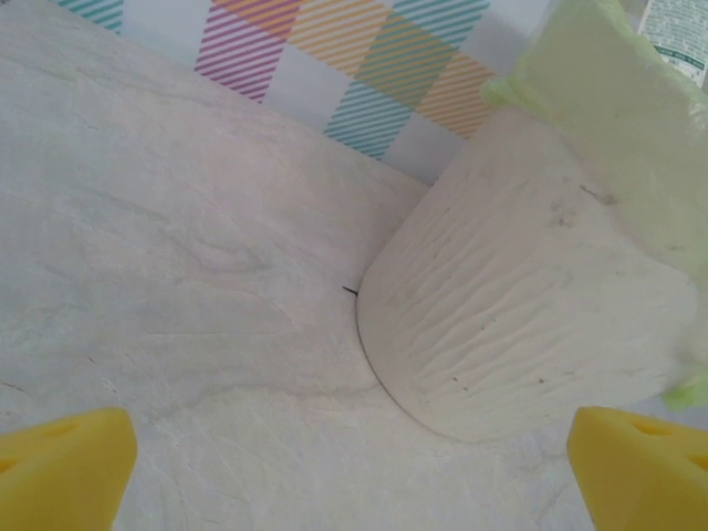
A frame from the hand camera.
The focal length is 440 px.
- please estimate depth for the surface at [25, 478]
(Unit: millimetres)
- roughly 64 millimeters
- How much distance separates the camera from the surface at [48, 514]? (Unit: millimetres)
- roughly 68 millimeters
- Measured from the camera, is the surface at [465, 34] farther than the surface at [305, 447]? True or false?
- true
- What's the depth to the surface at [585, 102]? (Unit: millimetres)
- roughly 208 millimeters
